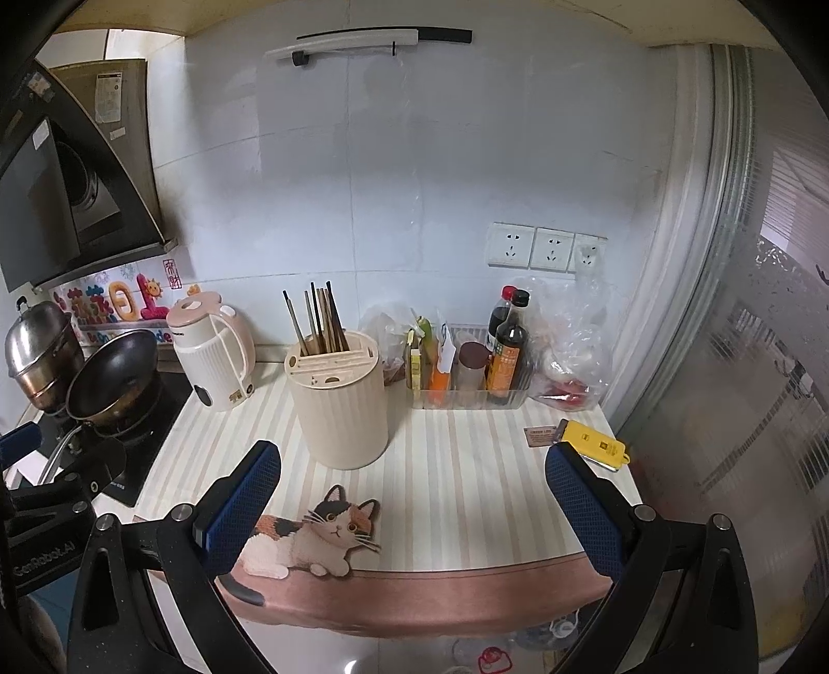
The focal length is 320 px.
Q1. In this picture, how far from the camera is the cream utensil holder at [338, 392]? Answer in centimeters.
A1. About 42.1 cm from the camera.

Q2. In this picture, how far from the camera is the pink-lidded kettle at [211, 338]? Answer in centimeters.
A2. About 53.5 cm from the camera.

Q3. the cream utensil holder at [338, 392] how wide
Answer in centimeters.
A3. Approximately 14.0 cm.

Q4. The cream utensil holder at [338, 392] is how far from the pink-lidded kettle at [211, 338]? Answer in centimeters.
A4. They're about 32.7 cm apart.

